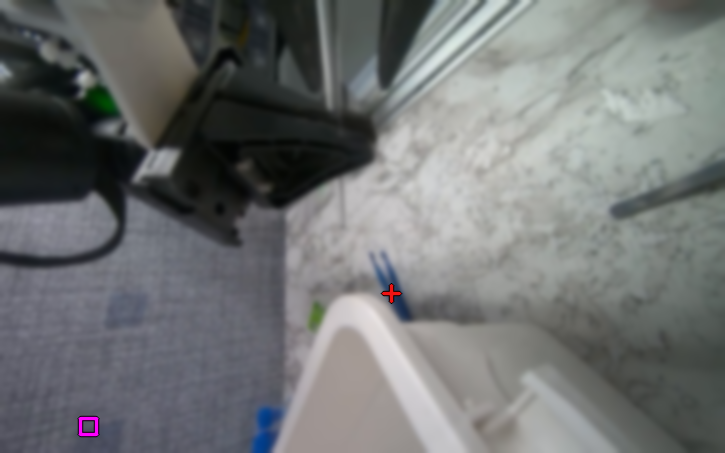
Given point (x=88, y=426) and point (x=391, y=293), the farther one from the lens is point (x=88, y=426).
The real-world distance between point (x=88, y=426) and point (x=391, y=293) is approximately 26.0 inches.
